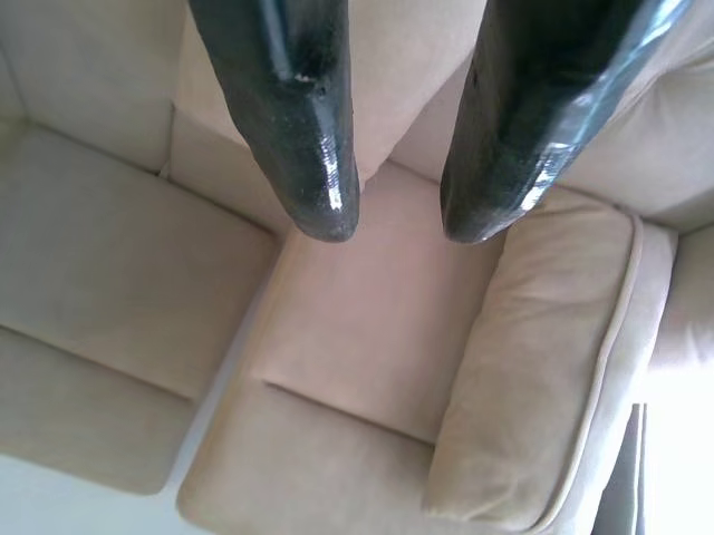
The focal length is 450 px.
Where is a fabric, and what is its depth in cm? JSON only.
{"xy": [365, 333], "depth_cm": 72.1}
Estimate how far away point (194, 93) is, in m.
0.532
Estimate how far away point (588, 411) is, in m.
0.653
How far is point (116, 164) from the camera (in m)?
0.948
